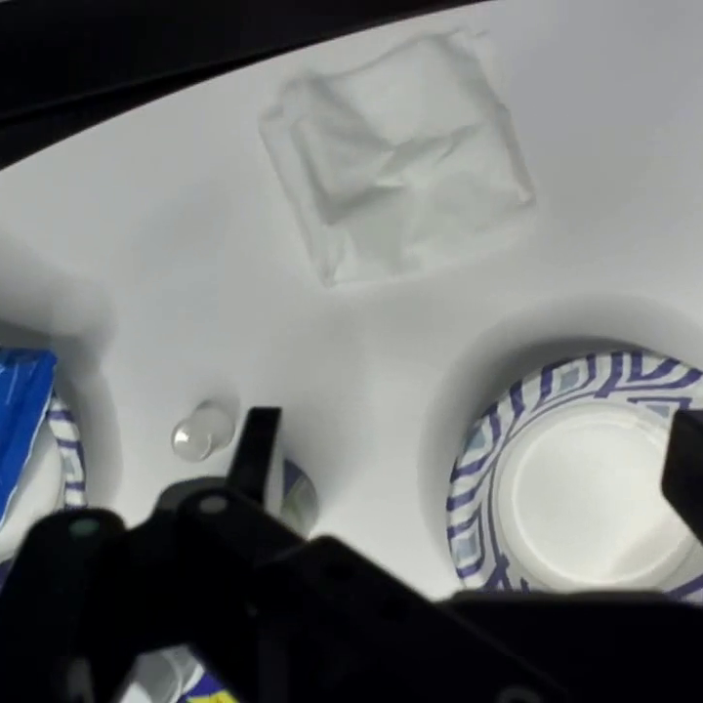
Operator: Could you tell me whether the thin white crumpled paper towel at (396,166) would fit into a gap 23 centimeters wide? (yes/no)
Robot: yes
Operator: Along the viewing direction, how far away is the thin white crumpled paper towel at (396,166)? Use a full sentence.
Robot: The thin white crumpled paper towel at (396,166) has a depth from the camera of 14.0 inches.
